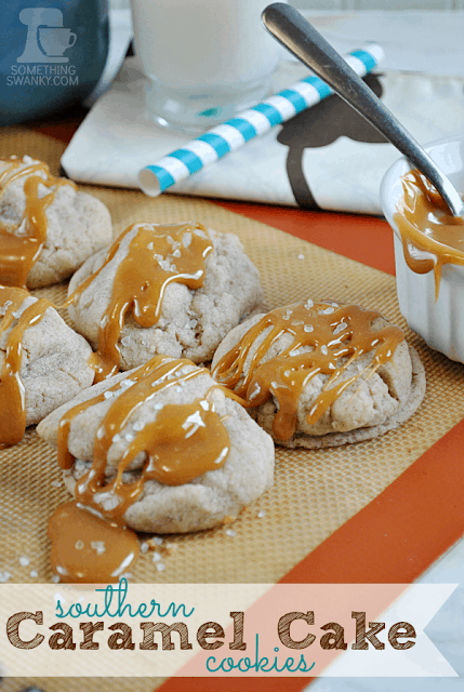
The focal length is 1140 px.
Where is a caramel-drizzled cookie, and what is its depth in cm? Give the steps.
Location: (322, 372)
Edge pixels: (214, 361), (424, 385)
Apparent size = √((424 − 214)² + (385 − 361)²) = 211 px
Physical size ≈ 5.2 cm
Distance = focal length × physical size ÷ apparent size = 1140 × 5.2 ÷ 211 = 28.1 cm
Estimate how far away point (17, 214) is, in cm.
33.5
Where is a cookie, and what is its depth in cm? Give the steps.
Location: (160, 449)
Edge pixels: (37, 429), (273, 468)
Apparent size = √((273 − 37)² + (468 − 429)²) = 239 px
Physical size ≈ 5.4 cm
Distance = focal length × physical size ÷ apparent size = 1140 × 5.4 ÷ 239 = 25.8 cm
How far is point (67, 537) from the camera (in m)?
0.253
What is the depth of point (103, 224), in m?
0.347
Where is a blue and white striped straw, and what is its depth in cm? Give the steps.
Location: (247, 125)
Edge pixels: (141, 186), (381, 50)
Apparent size = √((381 − 141)² + (186 − 50)²) = 276 px
Physical size ≈ 9.2 cm
Distance = focal length × physical size ÷ apparent size = 1140 × 9.2 ÷ 276 = 38.0 cm
